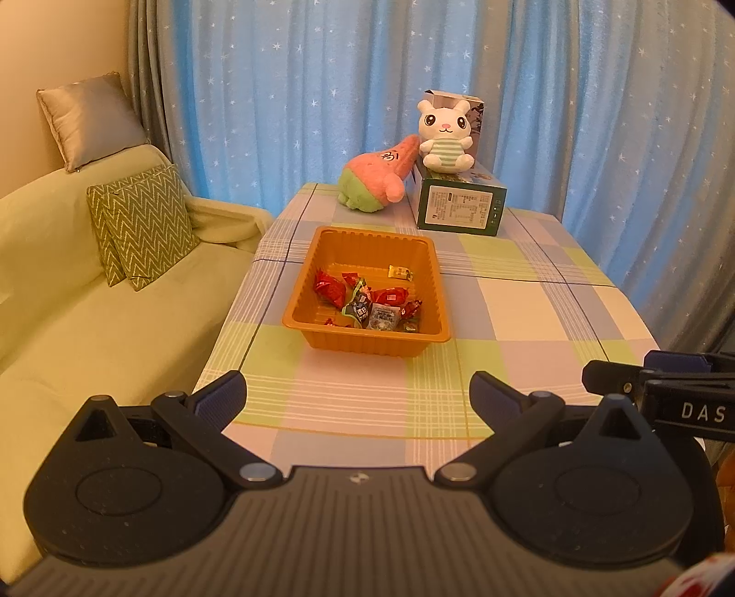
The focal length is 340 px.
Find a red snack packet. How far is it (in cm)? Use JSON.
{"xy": [394, 297], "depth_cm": 54.2}
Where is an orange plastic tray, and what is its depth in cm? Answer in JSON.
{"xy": [338, 249], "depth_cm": 63.6}
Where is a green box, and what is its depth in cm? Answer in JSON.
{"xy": [465, 202], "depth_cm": 74.6}
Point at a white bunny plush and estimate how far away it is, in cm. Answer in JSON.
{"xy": [445, 127], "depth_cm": 69.5}
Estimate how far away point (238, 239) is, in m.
1.296
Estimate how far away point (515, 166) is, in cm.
100.7
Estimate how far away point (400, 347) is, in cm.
44.7
